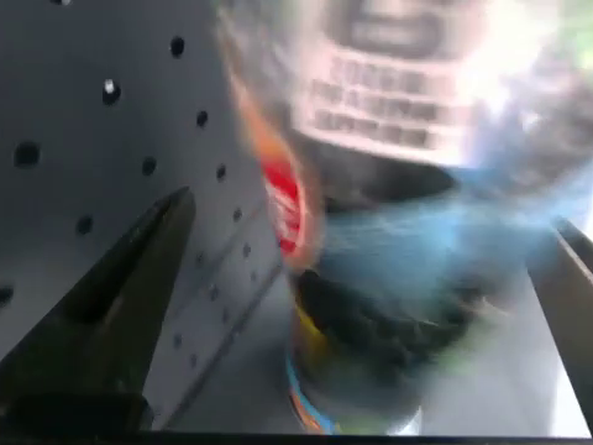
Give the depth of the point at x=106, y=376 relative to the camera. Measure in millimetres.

80 millimetres

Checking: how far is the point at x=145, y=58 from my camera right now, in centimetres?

11.3 centimetres

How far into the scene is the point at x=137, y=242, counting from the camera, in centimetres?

10.2 centimetres

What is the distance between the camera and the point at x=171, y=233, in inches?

4.4 inches

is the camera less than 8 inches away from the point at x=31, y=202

yes

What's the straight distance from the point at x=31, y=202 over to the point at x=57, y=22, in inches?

1.6 inches

